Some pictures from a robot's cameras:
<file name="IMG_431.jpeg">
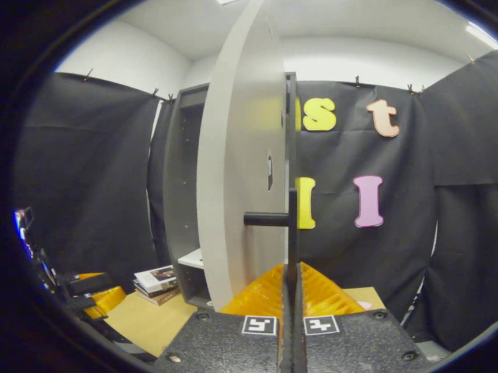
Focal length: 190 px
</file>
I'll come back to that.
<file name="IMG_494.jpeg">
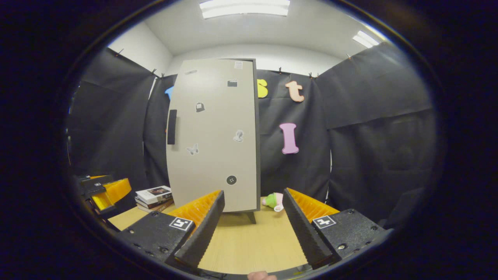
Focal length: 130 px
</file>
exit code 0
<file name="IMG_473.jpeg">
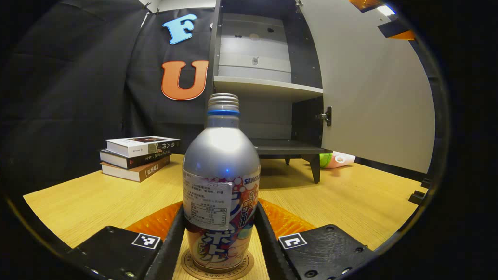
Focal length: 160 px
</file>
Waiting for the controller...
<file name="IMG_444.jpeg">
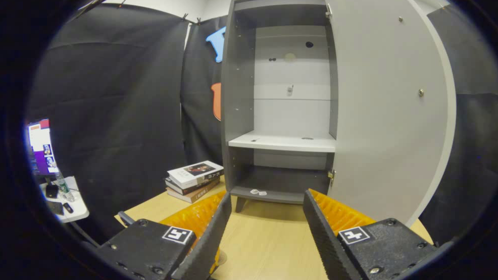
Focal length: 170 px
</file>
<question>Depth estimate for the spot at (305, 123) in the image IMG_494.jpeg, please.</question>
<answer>1.096 m</answer>
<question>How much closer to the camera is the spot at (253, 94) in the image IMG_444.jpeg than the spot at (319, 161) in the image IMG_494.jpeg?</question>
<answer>0.402 m</answer>
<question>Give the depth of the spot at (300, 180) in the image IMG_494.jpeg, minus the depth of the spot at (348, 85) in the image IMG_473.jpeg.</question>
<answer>0.754 m</answer>
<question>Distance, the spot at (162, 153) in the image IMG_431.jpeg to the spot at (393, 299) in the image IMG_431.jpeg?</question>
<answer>1.872 m</answer>
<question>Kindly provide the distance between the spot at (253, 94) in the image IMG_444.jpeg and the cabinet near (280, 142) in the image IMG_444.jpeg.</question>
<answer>0.295 m</answer>
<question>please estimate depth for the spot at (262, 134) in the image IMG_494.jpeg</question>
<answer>1.089 m</answer>
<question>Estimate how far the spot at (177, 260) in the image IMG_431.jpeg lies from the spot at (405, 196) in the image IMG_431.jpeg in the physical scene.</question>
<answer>1.107 m</answer>
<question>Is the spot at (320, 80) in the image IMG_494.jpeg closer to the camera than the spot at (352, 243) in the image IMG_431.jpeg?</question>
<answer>No</answer>
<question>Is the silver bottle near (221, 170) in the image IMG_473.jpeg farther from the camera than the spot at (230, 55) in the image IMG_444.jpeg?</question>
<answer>No</answer>
